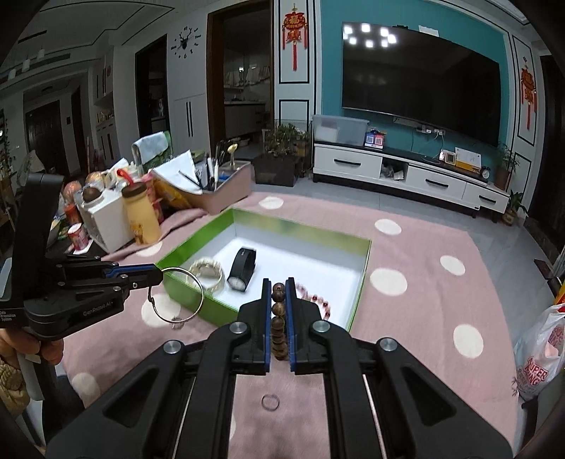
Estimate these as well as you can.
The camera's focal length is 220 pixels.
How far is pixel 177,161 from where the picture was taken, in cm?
59.4 centimetres.
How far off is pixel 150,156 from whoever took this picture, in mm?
593 millimetres.
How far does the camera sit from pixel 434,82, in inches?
48.4 inches.
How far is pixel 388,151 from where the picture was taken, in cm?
163.5 centimetres.
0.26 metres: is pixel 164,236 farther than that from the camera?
Yes.
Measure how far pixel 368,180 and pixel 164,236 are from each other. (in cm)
172.0 centimetres.
